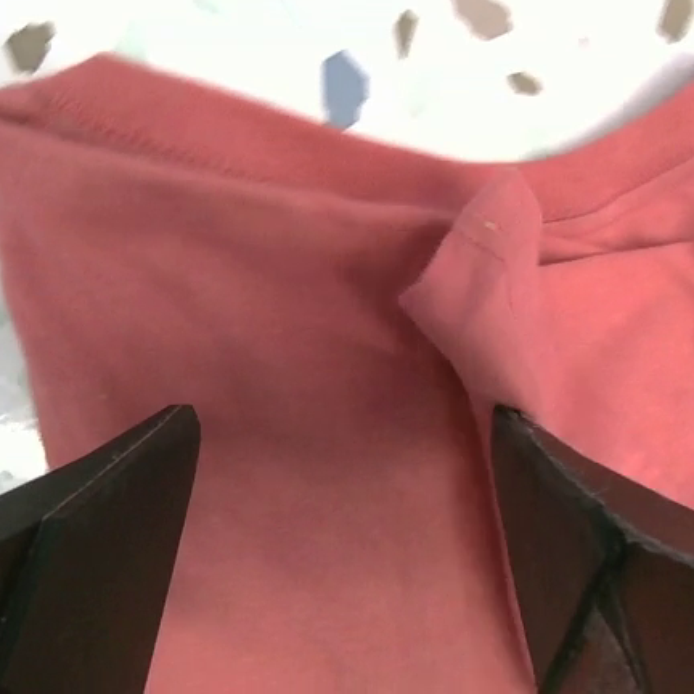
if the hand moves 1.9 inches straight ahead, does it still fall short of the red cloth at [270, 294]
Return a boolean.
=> false
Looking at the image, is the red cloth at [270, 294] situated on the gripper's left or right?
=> left
